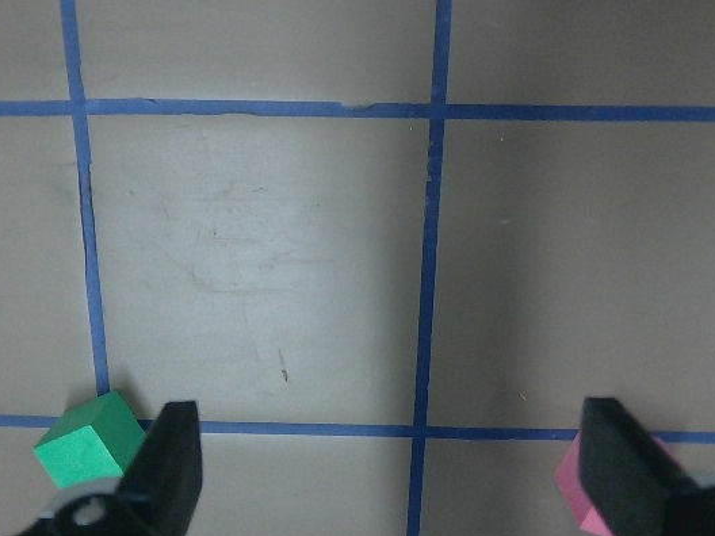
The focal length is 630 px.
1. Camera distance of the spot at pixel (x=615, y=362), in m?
Roughly 0.468 m from the viewpoint.
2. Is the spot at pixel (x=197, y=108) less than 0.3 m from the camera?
No.
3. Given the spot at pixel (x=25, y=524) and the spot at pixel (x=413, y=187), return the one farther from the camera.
Probably the spot at pixel (x=25, y=524).
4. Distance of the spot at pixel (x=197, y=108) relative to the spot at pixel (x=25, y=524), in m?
About 0.368 m.
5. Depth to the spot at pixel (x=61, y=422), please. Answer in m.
0.461 m.
